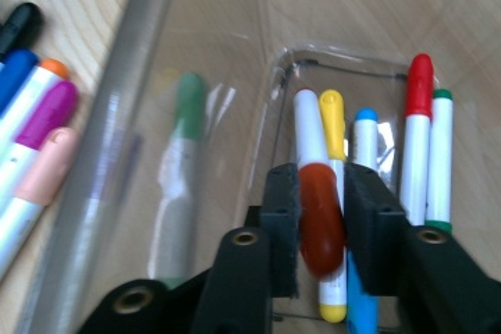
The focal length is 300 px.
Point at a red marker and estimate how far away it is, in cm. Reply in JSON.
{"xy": [419, 125], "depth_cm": 18.8}
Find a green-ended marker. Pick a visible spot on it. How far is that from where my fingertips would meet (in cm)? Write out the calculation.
Where the fingertips would meet: pixel (318, 184), depth ≈ 11.2 cm
Green-ended marker: pixel (440, 160), depth ≈ 18.6 cm
Ahead = object depth − fingertip depth = 18.6 − 11.2 = 7.4 cm
Right of the fingertips ≈ 8.1 cm
Down from the fingertips ≈ -1.0 cm
Distance = √(ahead² + right² + down²) = √(7.4² + 8.1² + (-1.0)²) = 11.0 cm
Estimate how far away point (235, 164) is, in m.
0.196
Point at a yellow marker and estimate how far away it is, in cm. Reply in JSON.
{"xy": [331, 118], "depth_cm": 18.3}
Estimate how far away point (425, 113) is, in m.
0.190
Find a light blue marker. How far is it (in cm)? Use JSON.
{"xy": [363, 137], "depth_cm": 18.8}
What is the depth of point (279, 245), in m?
0.073
